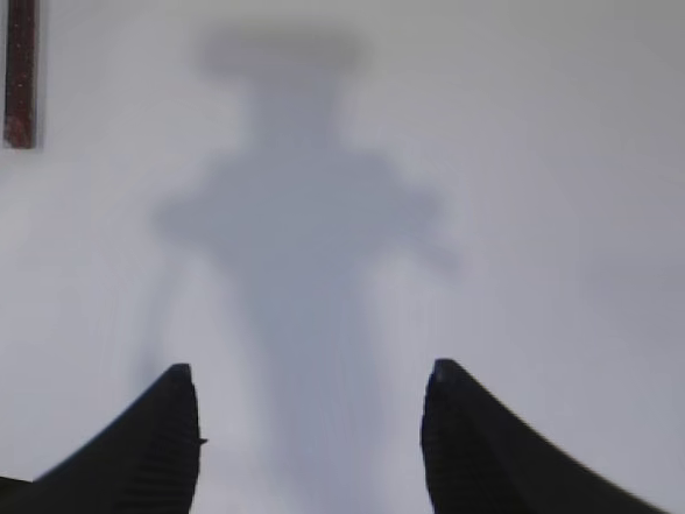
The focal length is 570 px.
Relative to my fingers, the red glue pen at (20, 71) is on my left.
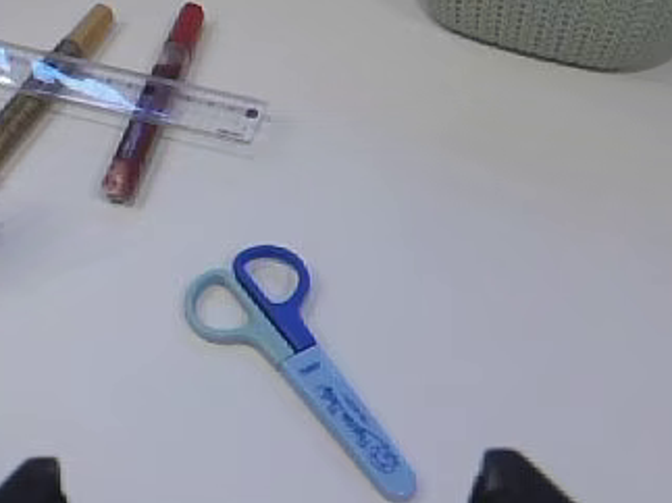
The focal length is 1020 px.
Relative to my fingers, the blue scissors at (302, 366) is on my right.
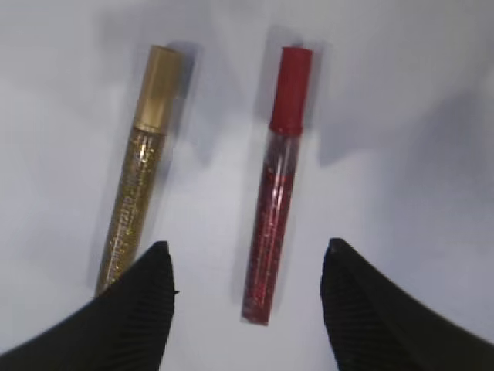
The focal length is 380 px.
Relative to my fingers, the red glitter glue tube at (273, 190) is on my right.
